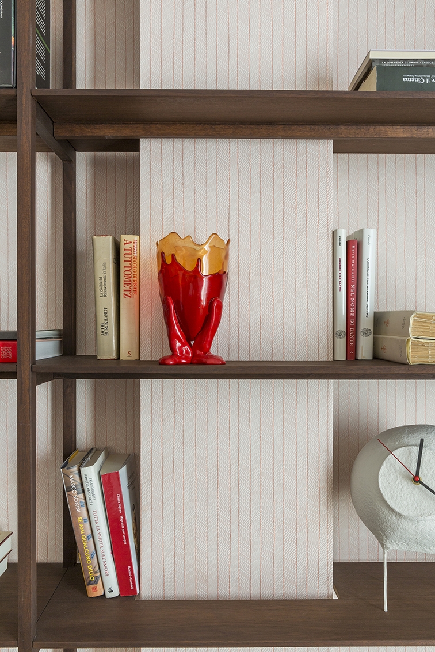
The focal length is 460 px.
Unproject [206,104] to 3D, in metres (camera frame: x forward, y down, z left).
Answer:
(0.88, -0.42, 0.02)

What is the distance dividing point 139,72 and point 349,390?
91 centimetres

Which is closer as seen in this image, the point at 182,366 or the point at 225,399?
the point at 182,366

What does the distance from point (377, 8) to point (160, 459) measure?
1218mm

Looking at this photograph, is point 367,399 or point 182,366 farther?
point 367,399

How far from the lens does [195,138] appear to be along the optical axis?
1.02 meters

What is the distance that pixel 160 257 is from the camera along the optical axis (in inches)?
36.0

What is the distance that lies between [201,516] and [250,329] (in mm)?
424

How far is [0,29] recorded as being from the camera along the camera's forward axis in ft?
2.78

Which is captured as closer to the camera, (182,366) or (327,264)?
(182,366)

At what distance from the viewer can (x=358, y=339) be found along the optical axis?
3.24 feet

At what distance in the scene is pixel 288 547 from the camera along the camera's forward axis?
1019mm

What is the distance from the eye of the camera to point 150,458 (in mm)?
1013

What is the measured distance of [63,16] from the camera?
1089 mm

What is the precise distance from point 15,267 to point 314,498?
89 centimetres

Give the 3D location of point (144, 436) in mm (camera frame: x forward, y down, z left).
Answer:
(1014, 240, 159)

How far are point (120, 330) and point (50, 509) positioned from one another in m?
0.53

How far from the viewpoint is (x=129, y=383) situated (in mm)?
1160

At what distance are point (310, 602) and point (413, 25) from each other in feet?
4.55

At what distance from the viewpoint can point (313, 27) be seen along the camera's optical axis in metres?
1.01

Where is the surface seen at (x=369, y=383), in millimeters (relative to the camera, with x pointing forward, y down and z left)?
(1170, 146, -382)
